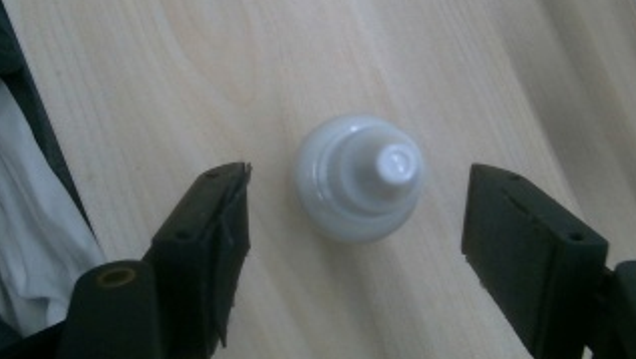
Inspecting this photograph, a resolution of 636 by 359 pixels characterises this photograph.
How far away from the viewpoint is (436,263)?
0.506ft

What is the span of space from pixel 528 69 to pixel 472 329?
9.7 centimetres

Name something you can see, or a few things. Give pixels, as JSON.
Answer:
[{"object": "small white bottle", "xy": [360, 177]}]

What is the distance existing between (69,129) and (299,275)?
91 mm

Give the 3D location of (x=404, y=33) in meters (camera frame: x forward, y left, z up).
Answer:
(0.155, -0.031, 0.053)

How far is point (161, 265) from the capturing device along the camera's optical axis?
0.227 feet

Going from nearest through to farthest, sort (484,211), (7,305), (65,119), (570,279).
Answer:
1. (570,279)
2. (484,211)
3. (65,119)
4. (7,305)

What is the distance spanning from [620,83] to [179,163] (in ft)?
0.54

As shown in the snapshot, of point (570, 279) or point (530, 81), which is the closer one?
point (570, 279)

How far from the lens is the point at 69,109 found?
0.471 feet

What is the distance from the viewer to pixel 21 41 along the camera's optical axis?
0.467 ft

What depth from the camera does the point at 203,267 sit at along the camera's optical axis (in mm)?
70

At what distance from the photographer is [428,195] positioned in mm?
154

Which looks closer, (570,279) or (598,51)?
(570,279)

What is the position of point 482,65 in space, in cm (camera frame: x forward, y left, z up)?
(15.8, -6.0, 4.2)

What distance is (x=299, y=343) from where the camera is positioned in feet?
0.49

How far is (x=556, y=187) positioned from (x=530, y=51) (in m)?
0.05

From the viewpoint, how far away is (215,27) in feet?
0.49
